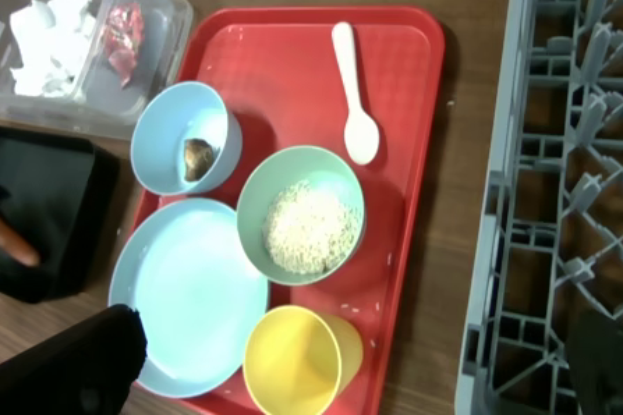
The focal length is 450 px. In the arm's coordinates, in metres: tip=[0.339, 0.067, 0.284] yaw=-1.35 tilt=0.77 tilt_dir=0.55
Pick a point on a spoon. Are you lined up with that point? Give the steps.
Spoon: pixel (361, 128)
Going straight down, the gripper lands at: (463, 308)
Error right in the image ≈ -0.083 m
Error up in the image ≈ 0.160 m
Image right, in the arm's axes = (cos(yaw), sin(yaw)) = (cos(-1.35), sin(-1.35)) = (0.219, -0.976)
Image up, in the arm's axes = (-sin(yaw), cos(yaw)) = (0.976, 0.219)
Move = error right · image right + error up · image up = -0.083 · (0.219, -0.976) + 0.160 · (0.976, 0.219) = (0.138, 0.116) m
New position = tip + move = (0.339, 0.067) + (0.138, 0.116) = (0.477, 0.183) m
Distance to move = √(0.138² + 0.116²) = 0.180 m
Lined up (within 0.02 m)? 0.180 ≥ 0.02, so no
